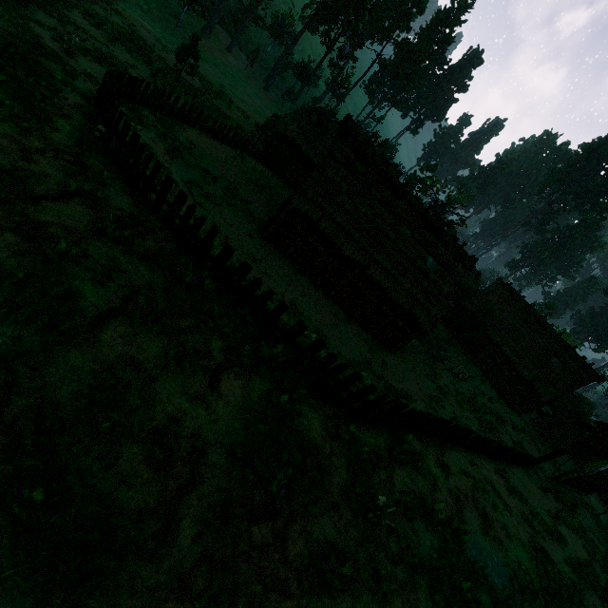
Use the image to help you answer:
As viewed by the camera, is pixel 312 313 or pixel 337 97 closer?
pixel 312 313

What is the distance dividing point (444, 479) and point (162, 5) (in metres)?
50.6

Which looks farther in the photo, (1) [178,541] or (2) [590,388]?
(2) [590,388]

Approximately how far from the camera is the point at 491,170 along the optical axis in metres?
75.8

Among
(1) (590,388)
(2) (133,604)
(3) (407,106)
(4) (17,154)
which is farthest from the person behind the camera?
(1) (590,388)

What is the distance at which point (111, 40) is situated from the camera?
781 inches

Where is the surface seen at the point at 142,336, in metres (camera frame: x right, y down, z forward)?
(-2.70, 0.55, 5.09)

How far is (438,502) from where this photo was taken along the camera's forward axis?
32.6 ft

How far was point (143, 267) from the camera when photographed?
628 centimetres

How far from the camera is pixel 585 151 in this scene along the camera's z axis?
214 ft

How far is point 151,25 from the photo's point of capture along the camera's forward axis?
30047mm

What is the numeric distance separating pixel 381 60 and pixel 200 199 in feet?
233

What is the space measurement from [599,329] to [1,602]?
105347mm

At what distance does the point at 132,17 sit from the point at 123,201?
3130 cm

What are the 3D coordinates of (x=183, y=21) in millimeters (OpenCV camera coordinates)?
(-14355, -33759, 36312)

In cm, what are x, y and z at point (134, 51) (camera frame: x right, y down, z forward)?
(-1201, -1786, 2153)

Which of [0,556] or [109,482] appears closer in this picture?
[0,556]

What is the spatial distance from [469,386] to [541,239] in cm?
6800

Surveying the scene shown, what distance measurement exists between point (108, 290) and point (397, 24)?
73.2 metres

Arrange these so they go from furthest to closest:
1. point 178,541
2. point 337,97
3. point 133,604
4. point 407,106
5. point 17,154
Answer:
1. point 407,106
2. point 337,97
3. point 17,154
4. point 178,541
5. point 133,604

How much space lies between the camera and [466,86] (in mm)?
68625

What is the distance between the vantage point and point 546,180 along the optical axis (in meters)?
68.0

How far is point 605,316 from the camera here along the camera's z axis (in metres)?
74.7
